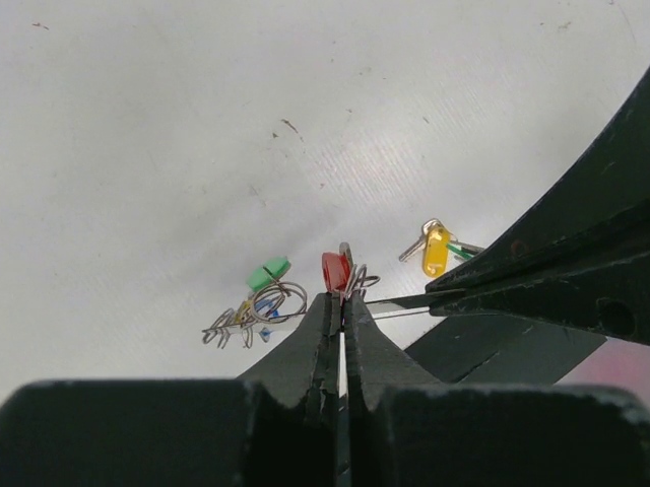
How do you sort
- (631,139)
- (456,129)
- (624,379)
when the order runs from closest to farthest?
(631,139) → (456,129) → (624,379)

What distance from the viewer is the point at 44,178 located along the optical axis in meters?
0.37

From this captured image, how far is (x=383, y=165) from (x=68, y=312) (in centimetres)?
29.7

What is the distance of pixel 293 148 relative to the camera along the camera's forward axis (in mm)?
389

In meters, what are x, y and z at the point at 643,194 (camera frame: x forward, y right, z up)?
(0.073, 0.055, 0.008)

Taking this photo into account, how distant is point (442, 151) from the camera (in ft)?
1.32

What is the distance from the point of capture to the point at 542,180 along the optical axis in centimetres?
41.6

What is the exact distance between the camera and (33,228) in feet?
1.22

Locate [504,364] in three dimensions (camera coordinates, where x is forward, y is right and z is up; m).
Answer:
(0.420, 0.175, -0.119)

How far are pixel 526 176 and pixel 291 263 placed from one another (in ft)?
0.78

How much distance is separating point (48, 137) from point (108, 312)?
15.2 cm

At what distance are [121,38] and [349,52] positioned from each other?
0.627ft

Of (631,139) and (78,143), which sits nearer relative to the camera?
(631,139)

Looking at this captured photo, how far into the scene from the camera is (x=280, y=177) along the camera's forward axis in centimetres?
38.9

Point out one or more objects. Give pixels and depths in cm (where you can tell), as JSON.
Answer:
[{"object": "green key", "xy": [268, 272], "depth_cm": 39.1}, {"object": "red key", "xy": [335, 270]}, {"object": "band", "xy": [398, 300]}]

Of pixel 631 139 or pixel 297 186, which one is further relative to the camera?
pixel 297 186

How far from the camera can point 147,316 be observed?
1.255ft

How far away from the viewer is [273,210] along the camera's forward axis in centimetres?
39.0
